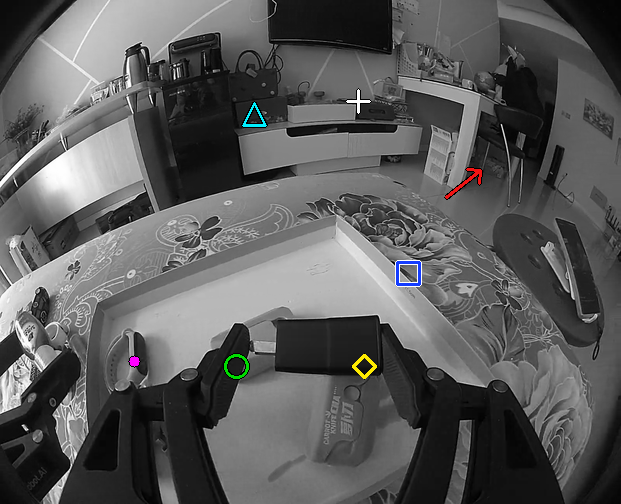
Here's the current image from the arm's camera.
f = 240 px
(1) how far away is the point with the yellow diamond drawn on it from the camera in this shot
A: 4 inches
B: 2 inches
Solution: A
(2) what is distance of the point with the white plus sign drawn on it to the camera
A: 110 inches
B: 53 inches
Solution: B
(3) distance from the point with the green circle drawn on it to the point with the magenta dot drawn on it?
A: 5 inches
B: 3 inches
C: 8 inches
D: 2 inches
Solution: A
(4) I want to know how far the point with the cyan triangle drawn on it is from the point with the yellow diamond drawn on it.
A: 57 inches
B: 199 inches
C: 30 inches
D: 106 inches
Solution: A
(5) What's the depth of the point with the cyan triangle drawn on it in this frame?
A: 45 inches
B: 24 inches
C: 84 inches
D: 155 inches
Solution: A
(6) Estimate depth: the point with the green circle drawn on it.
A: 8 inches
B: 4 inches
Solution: B
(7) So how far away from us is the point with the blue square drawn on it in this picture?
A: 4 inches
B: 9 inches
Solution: B
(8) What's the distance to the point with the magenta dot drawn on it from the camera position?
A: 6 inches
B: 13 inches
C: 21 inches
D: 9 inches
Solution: A
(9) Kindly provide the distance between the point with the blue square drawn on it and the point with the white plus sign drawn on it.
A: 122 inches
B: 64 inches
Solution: B
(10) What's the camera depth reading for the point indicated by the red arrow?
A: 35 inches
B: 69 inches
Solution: B
